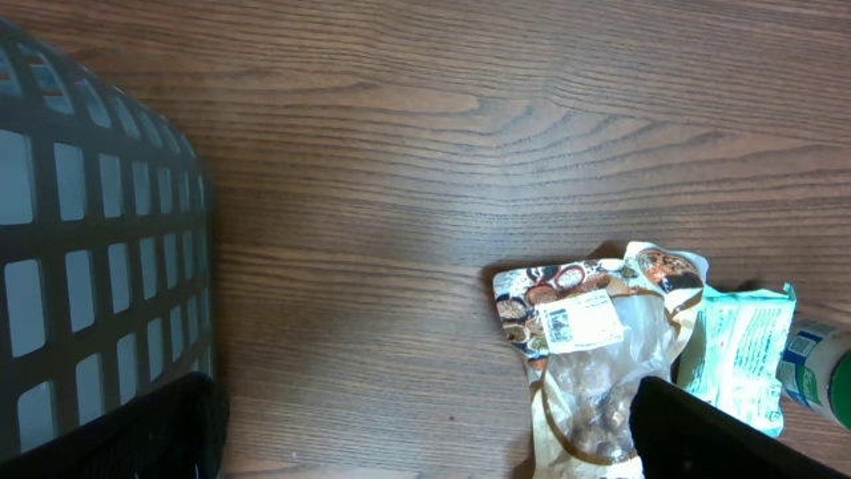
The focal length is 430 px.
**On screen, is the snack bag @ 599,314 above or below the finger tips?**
Above.

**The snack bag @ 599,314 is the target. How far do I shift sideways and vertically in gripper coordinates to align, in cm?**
Right: 11.5 centimeters; down: 9.8 centimeters.

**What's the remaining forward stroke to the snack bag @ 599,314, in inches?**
Approx. 6.5 inches.

